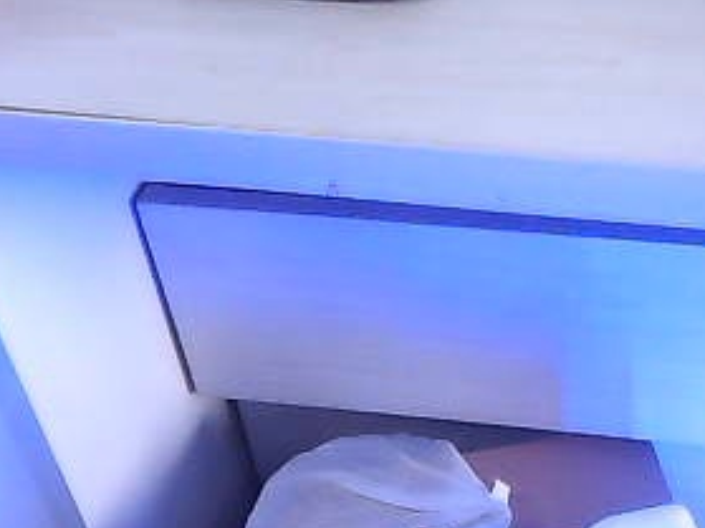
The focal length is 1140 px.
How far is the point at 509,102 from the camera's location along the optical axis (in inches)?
14.43

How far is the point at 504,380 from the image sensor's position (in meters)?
0.62

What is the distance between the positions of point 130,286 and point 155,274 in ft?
0.07

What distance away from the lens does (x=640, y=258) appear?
0.53m

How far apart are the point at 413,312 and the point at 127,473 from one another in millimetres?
168

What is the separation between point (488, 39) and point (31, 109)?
152 mm

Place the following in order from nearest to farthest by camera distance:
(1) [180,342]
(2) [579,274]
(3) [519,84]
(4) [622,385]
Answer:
(3) [519,84]
(2) [579,274]
(4) [622,385]
(1) [180,342]

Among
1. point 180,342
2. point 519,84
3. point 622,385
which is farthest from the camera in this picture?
point 180,342

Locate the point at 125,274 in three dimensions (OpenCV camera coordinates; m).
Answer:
(-0.111, 0.004, 0.591)

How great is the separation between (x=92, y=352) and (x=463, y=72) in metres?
0.27

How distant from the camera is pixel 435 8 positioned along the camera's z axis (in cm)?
41.0

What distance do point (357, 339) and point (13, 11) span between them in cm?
26.4

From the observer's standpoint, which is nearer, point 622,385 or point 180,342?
point 622,385

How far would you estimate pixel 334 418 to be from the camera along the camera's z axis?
69.8cm

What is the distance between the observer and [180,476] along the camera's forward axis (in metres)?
0.68

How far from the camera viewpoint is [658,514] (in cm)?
51.9

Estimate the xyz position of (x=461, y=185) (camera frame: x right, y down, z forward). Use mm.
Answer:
(34, -25, 359)

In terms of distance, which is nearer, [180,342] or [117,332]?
[117,332]

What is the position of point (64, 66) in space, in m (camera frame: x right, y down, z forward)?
(-0.097, -0.068, 0.406)

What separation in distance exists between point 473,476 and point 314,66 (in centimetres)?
29.2

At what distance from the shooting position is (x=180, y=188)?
59.0cm

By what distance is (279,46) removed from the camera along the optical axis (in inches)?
15.83

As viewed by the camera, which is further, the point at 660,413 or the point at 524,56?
the point at 660,413
